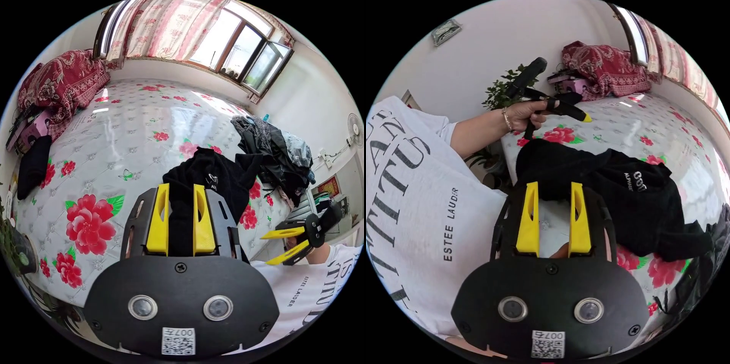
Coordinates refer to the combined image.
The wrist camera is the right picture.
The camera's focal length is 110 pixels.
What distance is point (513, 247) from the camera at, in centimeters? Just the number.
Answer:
5.9
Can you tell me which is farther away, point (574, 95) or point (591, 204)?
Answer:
point (574, 95)
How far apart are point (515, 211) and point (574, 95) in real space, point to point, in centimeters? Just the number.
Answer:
98.0
